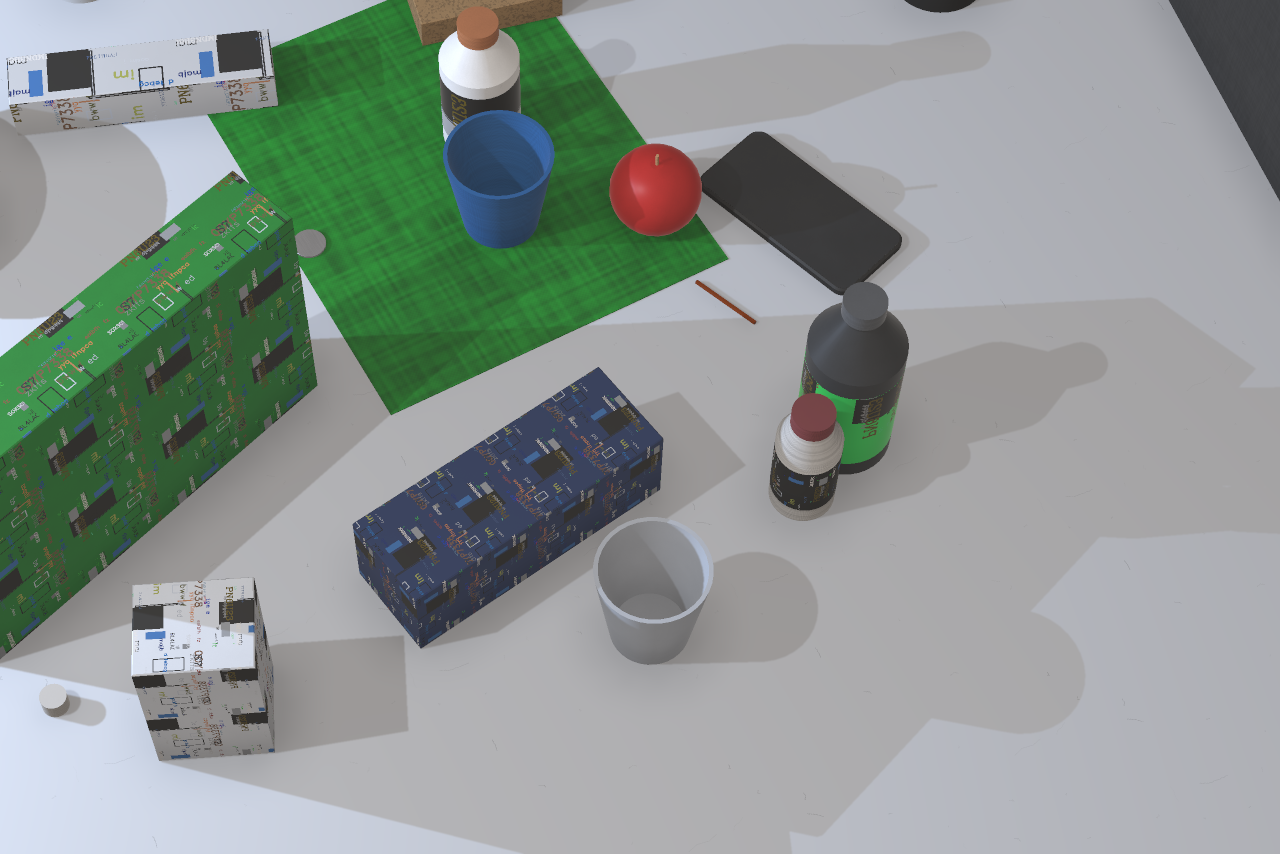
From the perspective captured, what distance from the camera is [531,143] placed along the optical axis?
188.2 centimetres

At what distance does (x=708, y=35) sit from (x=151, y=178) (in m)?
0.44

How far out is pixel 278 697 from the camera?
1.71 metres

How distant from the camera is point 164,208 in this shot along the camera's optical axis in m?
1.92

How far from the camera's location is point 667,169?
186.9 cm

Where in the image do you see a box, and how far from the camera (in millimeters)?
(508,506), 1711 millimeters

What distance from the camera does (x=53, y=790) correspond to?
1675 millimetres

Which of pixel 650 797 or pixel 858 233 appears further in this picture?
pixel 858 233

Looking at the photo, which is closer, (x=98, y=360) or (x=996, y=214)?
(x=98, y=360)

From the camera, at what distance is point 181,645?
158.9 centimetres

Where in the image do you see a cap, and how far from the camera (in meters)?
[54,700], 1.693 meters

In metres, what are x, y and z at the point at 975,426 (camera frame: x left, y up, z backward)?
(-0.238, 0.000, -1.836)

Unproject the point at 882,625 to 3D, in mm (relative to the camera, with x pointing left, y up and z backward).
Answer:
(-164, -134, -1752)

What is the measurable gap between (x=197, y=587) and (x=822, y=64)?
0.69m

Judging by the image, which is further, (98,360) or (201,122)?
(201,122)

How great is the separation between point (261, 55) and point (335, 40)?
3.11 inches

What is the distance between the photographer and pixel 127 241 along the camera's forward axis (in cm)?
190.0

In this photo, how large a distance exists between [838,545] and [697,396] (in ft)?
0.50

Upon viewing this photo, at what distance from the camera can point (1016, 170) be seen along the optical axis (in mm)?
1955
